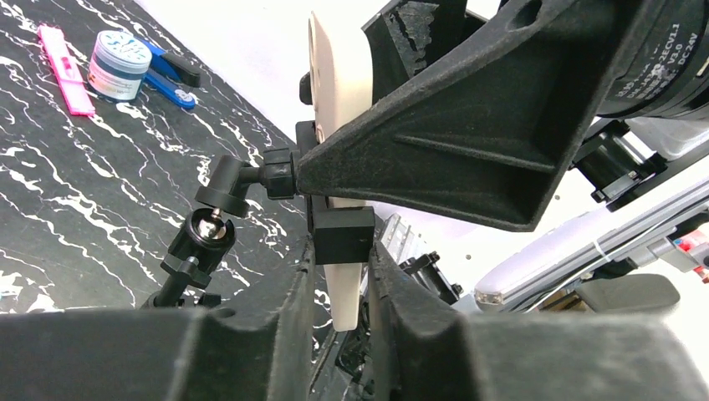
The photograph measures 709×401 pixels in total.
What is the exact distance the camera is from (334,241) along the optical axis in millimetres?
132

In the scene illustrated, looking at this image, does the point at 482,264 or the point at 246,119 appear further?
the point at 246,119

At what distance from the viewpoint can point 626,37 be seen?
0.276ft

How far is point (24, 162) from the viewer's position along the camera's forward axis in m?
0.37

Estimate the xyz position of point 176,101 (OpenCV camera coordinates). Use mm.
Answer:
(-273, -164, 573)

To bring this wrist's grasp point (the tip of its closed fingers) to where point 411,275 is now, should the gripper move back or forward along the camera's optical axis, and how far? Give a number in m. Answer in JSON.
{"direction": "forward", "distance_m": 0.293}

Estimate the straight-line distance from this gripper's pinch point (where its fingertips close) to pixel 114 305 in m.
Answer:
0.30

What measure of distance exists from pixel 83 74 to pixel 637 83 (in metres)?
0.61

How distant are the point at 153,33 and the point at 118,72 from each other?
0.25 meters

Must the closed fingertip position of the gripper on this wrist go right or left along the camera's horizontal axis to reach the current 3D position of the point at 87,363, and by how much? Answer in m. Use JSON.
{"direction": "left", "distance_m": 0.020}

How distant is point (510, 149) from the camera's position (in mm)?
111

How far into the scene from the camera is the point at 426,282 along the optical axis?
439 millimetres

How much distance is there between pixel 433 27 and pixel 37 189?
40.9cm

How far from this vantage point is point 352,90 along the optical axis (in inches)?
4.25

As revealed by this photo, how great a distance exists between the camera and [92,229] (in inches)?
14.56

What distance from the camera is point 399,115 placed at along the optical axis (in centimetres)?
10.8

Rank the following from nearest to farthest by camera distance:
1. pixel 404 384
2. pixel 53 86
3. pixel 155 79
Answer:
pixel 404 384
pixel 53 86
pixel 155 79

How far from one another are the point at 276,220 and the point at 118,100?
0.909 ft

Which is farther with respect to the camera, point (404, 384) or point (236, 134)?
point (236, 134)

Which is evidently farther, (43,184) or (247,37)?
(247,37)

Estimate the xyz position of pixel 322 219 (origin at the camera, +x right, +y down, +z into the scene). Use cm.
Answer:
(-0.9, 0.6, 13.1)

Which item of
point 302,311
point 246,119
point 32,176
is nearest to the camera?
point 302,311

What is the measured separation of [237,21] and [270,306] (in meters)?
0.73

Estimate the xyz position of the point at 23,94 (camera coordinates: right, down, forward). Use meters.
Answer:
(-0.382, -0.129, 0.421)

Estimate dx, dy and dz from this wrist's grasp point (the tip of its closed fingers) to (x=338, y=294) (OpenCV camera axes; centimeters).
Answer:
(-0.2, 2.3, 1.4)

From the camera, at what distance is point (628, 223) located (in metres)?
0.60

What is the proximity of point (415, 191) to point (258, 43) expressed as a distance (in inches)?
26.22
